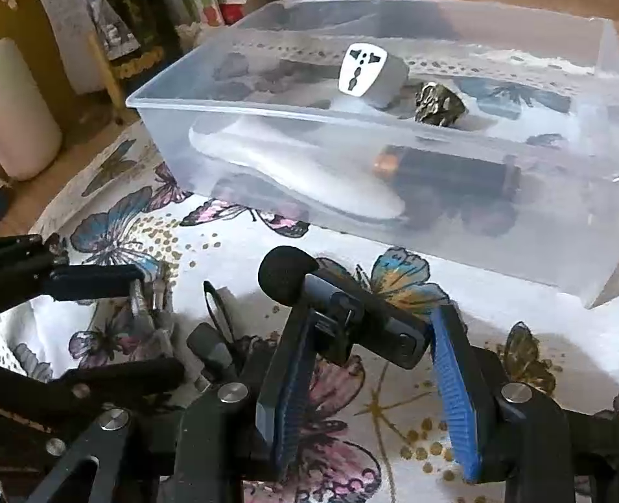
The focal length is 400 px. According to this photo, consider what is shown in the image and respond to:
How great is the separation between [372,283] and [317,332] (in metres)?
0.07

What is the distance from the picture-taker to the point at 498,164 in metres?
0.12

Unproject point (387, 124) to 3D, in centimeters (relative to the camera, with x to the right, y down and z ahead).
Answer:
(2.6, -4.4, 13.2)

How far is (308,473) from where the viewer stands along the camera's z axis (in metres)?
0.13

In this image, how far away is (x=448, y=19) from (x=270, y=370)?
0.835ft

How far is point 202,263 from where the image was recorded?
21.2 cm

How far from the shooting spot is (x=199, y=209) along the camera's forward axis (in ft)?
0.79

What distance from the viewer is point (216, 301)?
0.639 ft

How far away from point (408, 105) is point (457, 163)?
0.509ft

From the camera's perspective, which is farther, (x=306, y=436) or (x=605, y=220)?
(x=306, y=436)

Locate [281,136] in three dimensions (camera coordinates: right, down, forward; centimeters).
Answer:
(-1.3, -4.9, 16.6)

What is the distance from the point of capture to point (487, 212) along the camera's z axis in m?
0.14

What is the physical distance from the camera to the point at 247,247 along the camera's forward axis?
211 mm

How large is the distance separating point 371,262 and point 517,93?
0.589 ft

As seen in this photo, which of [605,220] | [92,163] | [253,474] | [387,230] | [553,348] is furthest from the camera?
[92,163]

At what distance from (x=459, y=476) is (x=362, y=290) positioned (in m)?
0.08

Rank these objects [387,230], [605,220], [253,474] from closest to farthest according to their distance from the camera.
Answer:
1. [253,474]
2. [605,220]
3. [387,230]

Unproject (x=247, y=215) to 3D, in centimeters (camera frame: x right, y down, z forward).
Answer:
(-3.6, -2.0, 22.9)

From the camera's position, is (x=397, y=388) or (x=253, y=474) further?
(x=397, y=388)

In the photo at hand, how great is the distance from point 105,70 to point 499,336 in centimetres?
44.9

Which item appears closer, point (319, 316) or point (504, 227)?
point (319, 316)

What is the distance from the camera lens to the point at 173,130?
20.6 centimetres

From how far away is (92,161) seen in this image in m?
0.33
